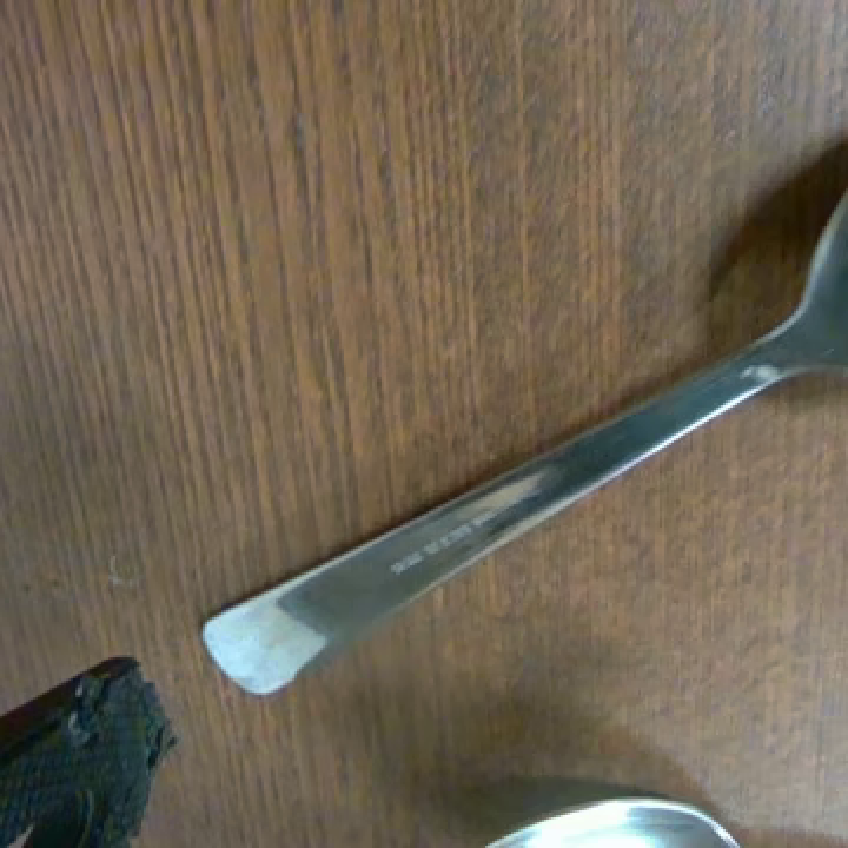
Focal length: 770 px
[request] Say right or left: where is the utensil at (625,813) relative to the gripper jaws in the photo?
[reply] Right.
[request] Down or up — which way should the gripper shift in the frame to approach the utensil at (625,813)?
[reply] Down.
